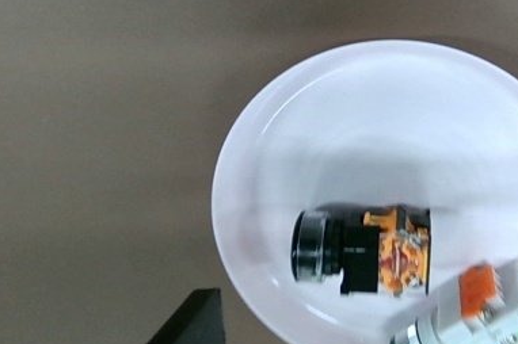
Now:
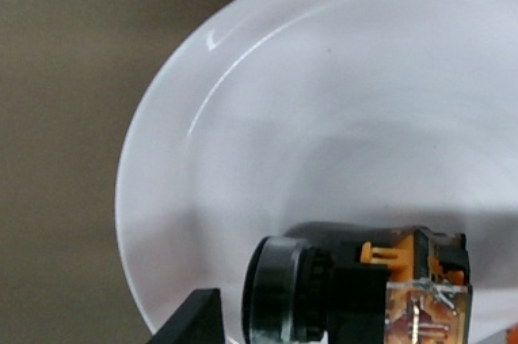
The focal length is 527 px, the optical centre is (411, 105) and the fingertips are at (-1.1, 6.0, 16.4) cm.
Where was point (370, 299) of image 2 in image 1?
[369, 247]
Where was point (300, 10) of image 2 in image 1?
[329, 69]
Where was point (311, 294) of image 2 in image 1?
[333, 244]
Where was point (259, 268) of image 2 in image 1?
[301, 229]
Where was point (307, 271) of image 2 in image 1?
[330, 231]
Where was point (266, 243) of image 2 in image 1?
[304, 214]
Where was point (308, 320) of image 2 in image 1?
[331, 260]
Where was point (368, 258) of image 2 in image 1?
[368, 221]
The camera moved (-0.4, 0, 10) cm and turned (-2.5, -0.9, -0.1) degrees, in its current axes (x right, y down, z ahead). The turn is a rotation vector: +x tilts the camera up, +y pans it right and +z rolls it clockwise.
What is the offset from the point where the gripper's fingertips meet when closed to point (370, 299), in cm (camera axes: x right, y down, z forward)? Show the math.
In image 1: (369, 247)
Lens distortion: small
With the camera's turn undone = (369, 247) rotated by (2.5, 0.9, 0.1) degrees = (378, 222)
Parallax in y = 222 - 299 = -77 px
Pixels from centre = 222 - 105 = 117 px
Depth = (focal length · move down - pixels from centre · move ahead) / parallax = (527 · 0 - 117 · 10) / (-77) = (0 - 1170) / (-77) = -1170 / (-77) = 15.2 cm
Right of the camera = (x - centre x) · depth / focal length = (370 - 411) · 15.2 / 527 = -1.2 cm
Down from the camera = (y - centre y) · depth / focal length = (299 - 105) · 15.2 / 527 = 5.6 cm
From the fingertips = (right, down, depth) - fingertips = (-1.2, 5.6, 15.2) - (-1.1, 6.0, 16.4) = (-0.1, -0.4, -1.2) cm
Would closing now pinch that exact spot? yes
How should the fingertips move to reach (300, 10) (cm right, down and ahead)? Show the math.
In image 1: (329, 69)
Lens distortion: small
With the camera's turn undone = (329, 69) rotated by (2.5, 0.9, 0.1) degrees = (337, 46)
Parallax in x = 337 - 300 = 37 px
Pixels from centre = 337 - 411 = -74 px
Depth = (focal length · move right - pixels from centre · move ahead) / parallax = (527 · (-0.4) - (-74) · 10) / 37 = (-210.8 - (-740)) / 37 = 529.2 / 37 = 14.3 cm
Right of the camera = (x - centre x) · depth / focal length = (300 - 411) · 14.3 / 527 = -3.0 cm
Down from the camera = (y - centre y) · depth / focal length = (10 - 105) · 14.3 / 527 = -2.6 cm
From the fingertips = (right, down, depth) - fingertips = (-3.0, -2.6, 14.3) - (-1.1, 6.0, 16.4) = (-1.9, -8.6, -2.1) cm
Would closing now pinch that exact spot? no
